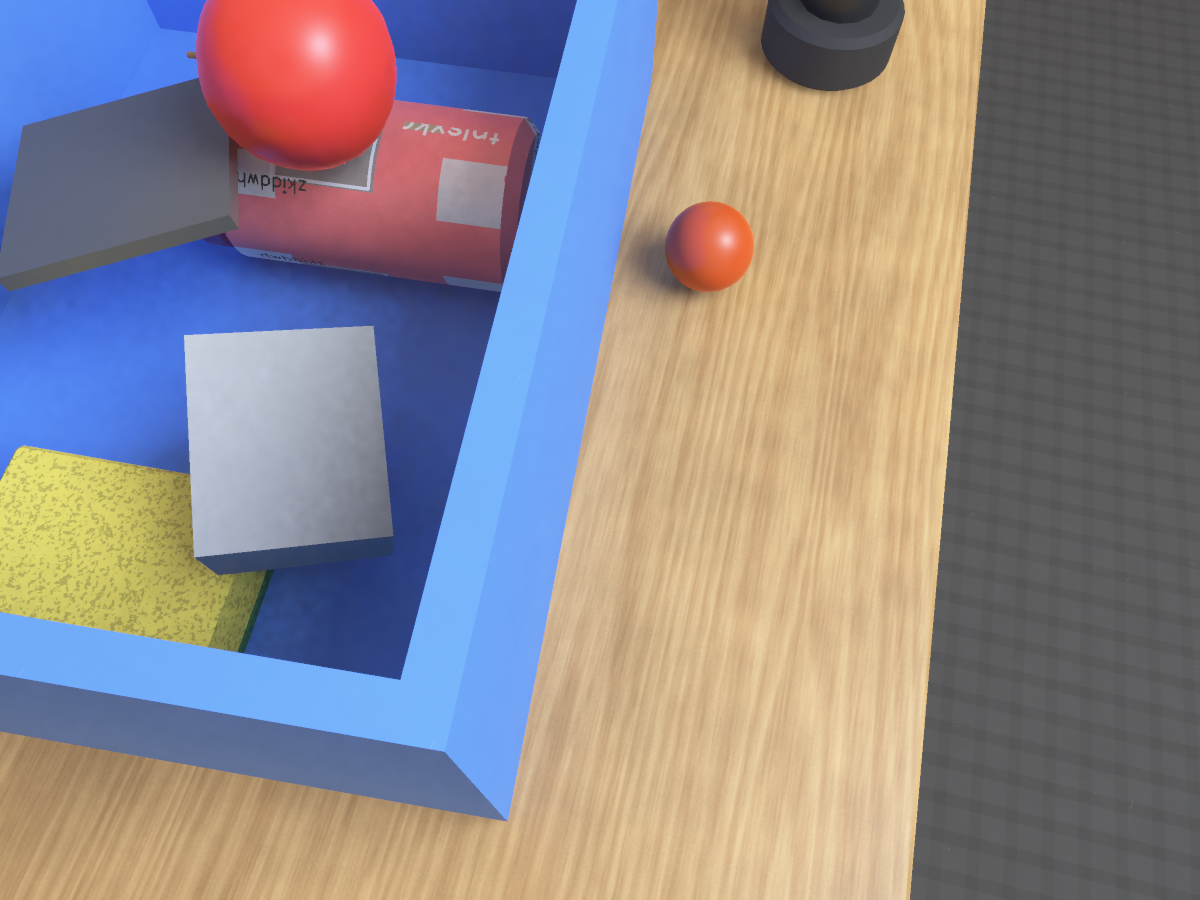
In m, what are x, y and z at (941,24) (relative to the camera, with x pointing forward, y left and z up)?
(0.546, -0.204, 0.254)

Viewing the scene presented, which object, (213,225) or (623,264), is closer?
(213,225)

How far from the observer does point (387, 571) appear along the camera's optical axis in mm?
386

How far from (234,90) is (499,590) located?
0.705 feet

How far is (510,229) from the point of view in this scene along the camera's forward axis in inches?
15.48

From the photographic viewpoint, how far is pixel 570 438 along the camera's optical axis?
1.196 ft

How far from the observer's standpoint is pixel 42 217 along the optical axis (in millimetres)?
364

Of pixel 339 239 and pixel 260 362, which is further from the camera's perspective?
pixel 339 239

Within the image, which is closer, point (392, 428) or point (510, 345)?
point (510, 345)

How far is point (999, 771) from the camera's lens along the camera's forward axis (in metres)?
1.203

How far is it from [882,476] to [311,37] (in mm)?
291

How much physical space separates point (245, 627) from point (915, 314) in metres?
0.338

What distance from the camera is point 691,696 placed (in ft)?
1.204

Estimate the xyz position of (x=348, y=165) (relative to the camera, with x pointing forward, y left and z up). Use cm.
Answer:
(38.9, 10.7, 12.1)

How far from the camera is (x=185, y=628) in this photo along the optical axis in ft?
1.105

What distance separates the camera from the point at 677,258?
0.431 m

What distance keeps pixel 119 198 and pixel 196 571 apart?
15.1 cm

